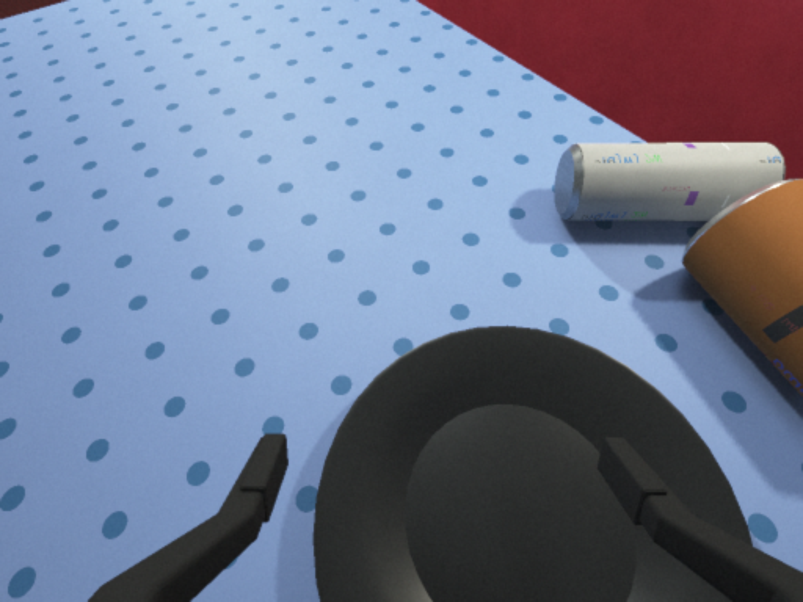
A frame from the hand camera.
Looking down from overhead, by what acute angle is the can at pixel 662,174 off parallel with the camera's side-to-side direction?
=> Approx. 3°
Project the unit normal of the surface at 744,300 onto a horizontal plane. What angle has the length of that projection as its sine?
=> Approx. 89°
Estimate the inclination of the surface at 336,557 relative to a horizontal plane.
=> Approx. 23°
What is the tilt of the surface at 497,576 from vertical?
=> Approx. 90°
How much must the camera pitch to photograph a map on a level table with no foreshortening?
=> Approx. 32°
